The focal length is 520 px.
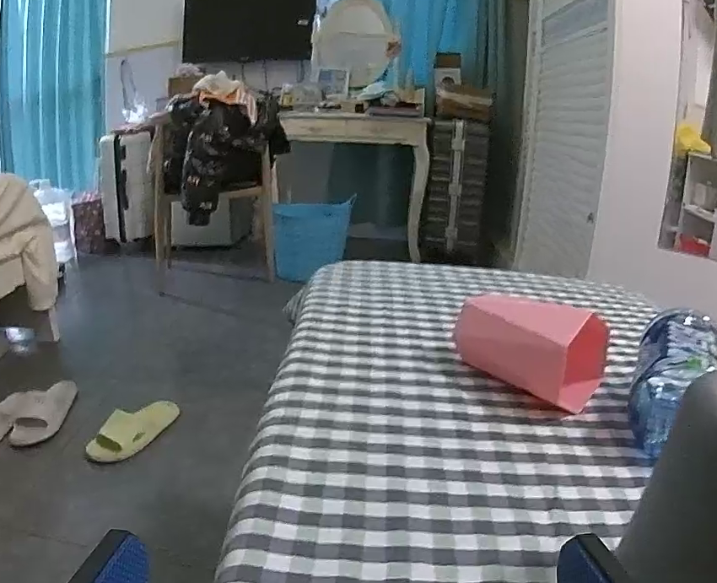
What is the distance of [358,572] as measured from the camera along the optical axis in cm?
18.9

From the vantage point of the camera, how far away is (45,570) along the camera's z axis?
697 mm

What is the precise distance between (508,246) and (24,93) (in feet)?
10.531

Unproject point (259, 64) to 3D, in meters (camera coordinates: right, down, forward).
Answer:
(-0.534, -1.287, 2.680)

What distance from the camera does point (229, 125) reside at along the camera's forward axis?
171.3 cm

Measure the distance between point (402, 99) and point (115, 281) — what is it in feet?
5.362

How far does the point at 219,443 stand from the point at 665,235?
1.303 m

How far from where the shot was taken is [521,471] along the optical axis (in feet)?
0.846

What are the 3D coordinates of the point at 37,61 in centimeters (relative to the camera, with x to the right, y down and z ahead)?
(-210.4, -167.4, 278.3)

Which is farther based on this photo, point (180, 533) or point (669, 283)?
point (669, 283)

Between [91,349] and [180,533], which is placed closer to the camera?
[180,533]

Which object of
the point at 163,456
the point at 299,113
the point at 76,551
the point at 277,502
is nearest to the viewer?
the point at 277,502

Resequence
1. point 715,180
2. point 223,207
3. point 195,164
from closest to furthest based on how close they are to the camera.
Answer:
point 715,180
point 195,164
point 223,207

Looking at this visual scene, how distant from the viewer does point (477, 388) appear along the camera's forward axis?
1.120ft

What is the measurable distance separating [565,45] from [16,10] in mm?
3414

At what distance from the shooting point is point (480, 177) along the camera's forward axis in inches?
93.82

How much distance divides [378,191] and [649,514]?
2.703 m

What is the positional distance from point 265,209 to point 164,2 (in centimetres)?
171.3

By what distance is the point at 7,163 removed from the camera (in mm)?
2991

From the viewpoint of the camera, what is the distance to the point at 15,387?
4.156ft

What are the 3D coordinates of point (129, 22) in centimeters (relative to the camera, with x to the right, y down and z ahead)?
(-134.6, -170.7, 264.9)

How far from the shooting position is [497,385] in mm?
346

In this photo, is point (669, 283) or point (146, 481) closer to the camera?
point (146, 481)
